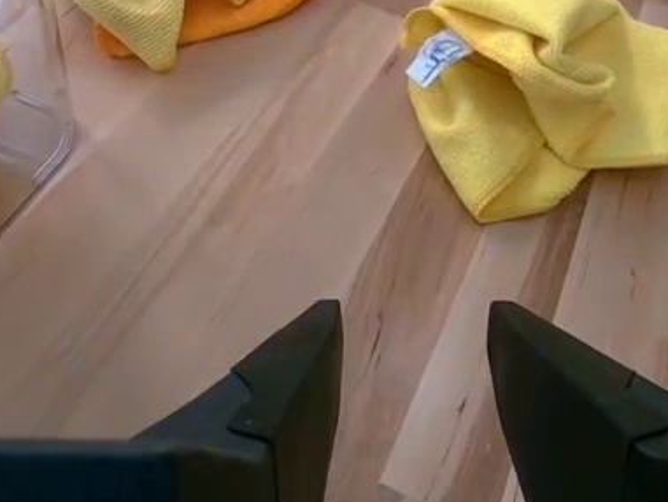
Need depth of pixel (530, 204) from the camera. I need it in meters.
around 0.273 meters
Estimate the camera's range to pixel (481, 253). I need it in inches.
around 10.4 inches
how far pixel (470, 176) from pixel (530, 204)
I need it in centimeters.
around 3.3 centimeters
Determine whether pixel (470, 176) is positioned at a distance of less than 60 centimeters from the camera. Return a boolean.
true
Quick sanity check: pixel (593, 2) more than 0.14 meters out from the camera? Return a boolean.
true
